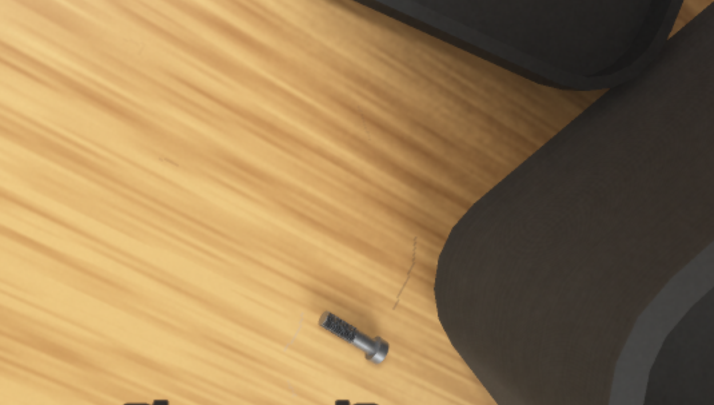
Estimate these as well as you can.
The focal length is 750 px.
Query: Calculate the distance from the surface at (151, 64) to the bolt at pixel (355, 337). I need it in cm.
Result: Roughly 9.6 centimetres in a straight line.
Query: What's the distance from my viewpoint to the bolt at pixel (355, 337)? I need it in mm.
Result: Roughly 218 millimetres from the viewpoint.
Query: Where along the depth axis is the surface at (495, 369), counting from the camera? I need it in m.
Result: About 0.200 metres from the camera.
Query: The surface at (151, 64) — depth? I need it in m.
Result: Approximately 0.195 metres.
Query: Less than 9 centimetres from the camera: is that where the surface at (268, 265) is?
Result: no
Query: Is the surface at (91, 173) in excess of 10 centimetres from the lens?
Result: yes
